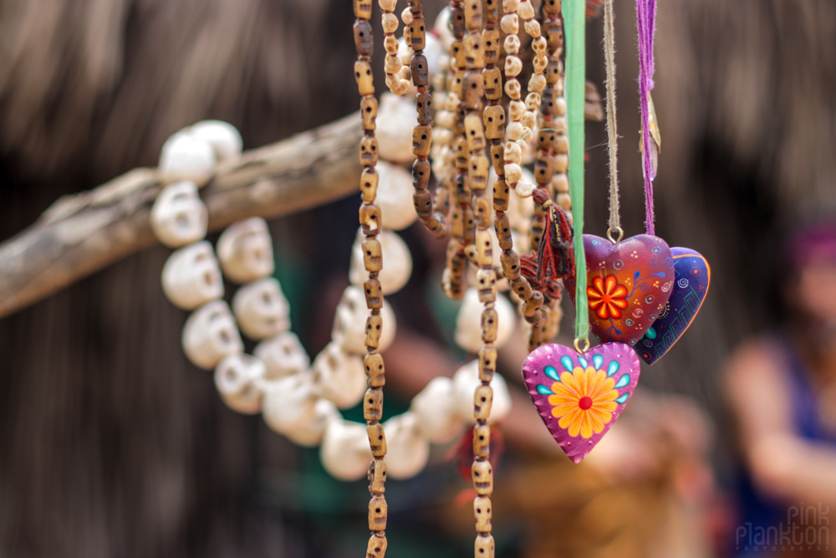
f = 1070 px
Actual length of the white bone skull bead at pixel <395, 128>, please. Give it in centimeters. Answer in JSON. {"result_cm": 3.7}
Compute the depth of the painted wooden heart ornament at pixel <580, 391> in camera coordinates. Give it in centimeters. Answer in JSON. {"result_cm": 45.6}
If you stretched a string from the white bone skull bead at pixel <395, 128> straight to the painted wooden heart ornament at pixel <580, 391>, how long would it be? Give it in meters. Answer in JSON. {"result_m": 0.193}
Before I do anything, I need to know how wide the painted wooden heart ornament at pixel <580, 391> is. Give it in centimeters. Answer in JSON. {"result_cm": 4.9}
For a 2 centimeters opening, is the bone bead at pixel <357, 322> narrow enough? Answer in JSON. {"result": false}
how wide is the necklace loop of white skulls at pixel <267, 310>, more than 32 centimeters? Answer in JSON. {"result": false}
